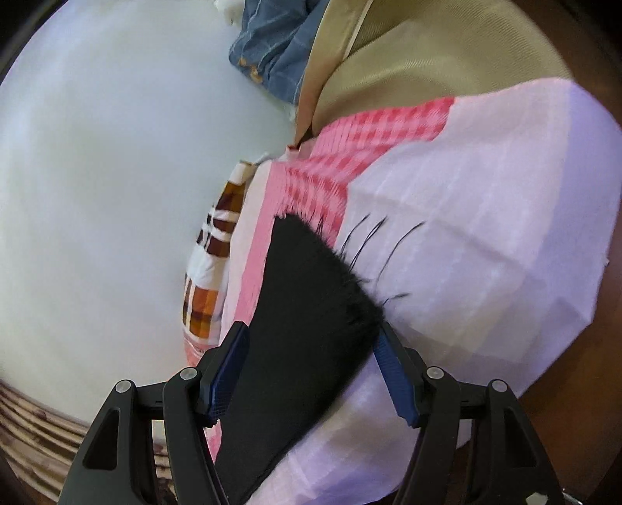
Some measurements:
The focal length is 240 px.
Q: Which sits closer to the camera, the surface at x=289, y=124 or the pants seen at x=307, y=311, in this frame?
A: pants seen at x=307, y=311
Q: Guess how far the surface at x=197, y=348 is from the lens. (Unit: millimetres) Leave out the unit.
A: 697
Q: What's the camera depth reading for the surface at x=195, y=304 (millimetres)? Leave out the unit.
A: 663
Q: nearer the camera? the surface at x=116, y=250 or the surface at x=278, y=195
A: surface at x=278, y=195
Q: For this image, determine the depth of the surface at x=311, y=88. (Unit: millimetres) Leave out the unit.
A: 316
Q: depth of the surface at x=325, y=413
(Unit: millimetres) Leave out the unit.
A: 139
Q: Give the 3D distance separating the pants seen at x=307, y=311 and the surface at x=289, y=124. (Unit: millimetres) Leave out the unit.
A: 717
